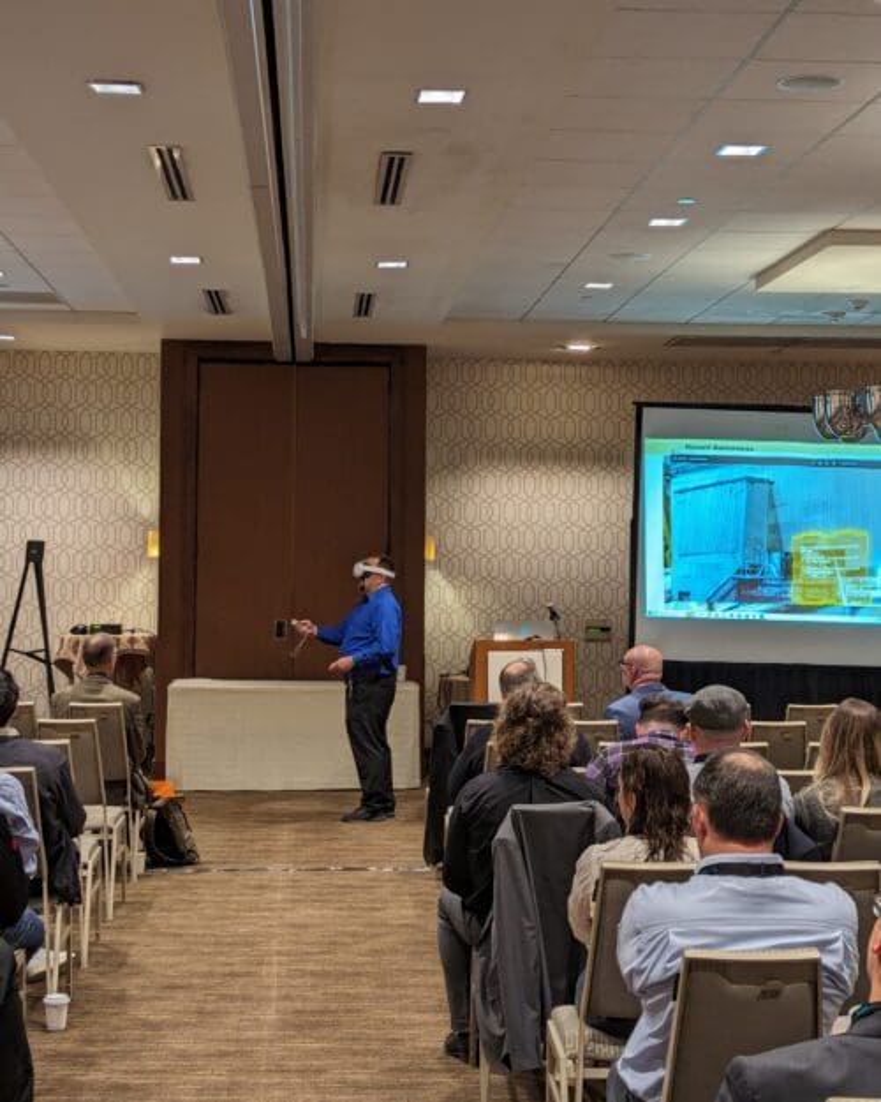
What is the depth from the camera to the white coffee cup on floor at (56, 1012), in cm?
568.8
